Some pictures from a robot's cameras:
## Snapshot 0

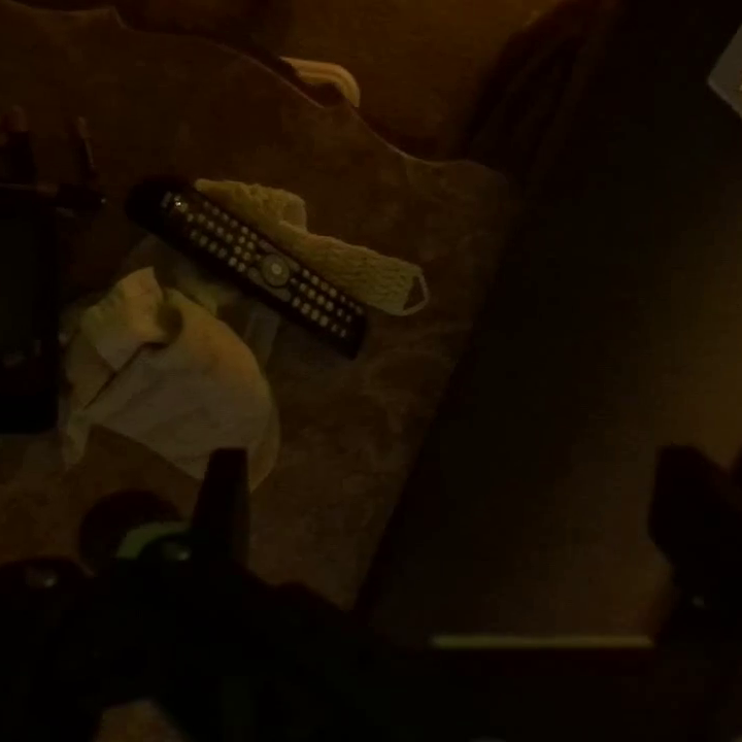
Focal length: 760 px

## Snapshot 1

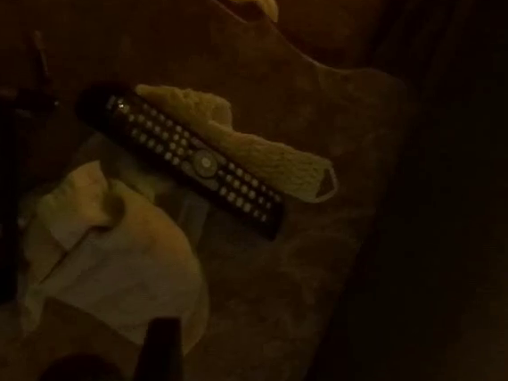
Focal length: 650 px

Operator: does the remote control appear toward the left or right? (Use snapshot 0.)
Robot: left
